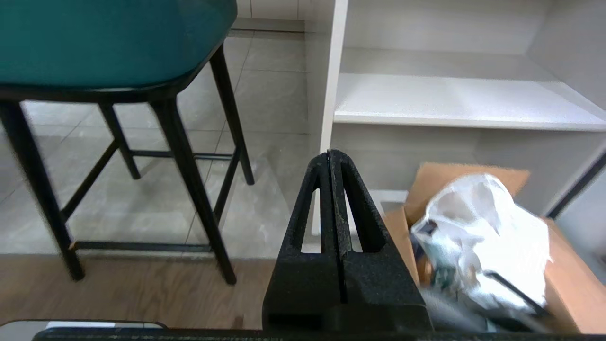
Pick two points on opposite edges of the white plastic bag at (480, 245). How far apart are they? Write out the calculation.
Real span ≈ 29.0 cm
Edges: (431, 199), (543, 305)
Apparent span = sqrt((543 - 431)^2 + (305 - 199)^2) = 154 px
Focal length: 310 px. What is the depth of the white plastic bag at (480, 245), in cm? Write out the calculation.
Distance from the camera = focal length * real span / apparent span = 310 * 29.0 / 154 = 58.4 cm
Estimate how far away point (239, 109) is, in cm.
144.1
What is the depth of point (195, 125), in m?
1.335
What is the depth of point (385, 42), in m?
0.814
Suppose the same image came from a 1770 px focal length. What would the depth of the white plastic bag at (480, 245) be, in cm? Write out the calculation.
Distance from the camera = focal length * real span / apparent span = 1770 * 29.0 / 154 = 333.3 cm
